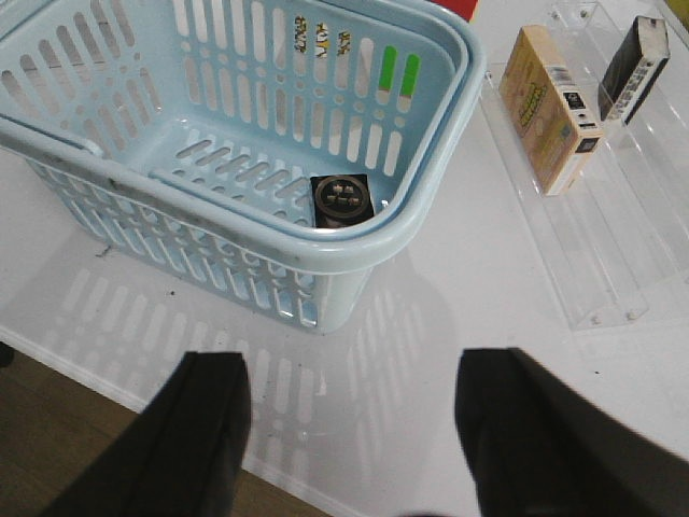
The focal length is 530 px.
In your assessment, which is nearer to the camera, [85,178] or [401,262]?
[85,178]

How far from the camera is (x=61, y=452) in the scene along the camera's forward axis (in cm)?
105.0

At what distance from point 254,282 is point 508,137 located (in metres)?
0.338

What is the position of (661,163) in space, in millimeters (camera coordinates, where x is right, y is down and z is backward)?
(337, -87, -563)

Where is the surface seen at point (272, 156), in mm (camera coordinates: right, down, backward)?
(-69, -89, -530)

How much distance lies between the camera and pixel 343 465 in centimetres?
38.7

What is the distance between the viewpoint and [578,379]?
1.414 feet

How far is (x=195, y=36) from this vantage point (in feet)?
1.539

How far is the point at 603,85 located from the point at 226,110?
0.356 meters

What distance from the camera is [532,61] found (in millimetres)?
522

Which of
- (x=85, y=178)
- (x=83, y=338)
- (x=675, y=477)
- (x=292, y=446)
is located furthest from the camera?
(x=83, y=338)

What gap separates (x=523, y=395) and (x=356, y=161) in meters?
0.415

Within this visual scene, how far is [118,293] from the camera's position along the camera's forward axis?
17.71 inches

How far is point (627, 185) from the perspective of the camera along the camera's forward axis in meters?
0.544

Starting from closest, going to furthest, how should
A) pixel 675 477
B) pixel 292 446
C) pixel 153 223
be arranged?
1. pixel 675 477
2. pixel 153 223
3. pixel 292 446

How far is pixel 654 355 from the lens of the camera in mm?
445

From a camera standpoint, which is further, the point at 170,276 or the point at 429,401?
the point at 170,276

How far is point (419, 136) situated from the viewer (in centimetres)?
43.4

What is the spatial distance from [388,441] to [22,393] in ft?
3.306

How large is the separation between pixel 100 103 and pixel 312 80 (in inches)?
7.08

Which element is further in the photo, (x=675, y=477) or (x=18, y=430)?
(x=18, y=430)

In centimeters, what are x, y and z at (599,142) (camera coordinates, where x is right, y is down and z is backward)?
(22.5, -9.0, -46.7)

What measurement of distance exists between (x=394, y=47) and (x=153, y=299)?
282 mm
